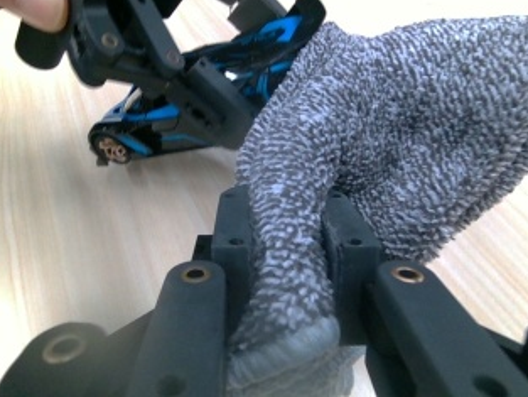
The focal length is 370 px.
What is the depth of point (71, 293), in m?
0.194
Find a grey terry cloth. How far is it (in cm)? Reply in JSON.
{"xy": [414, 115], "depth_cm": 10.2}
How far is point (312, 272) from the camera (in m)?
0.077
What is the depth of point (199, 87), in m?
0.136
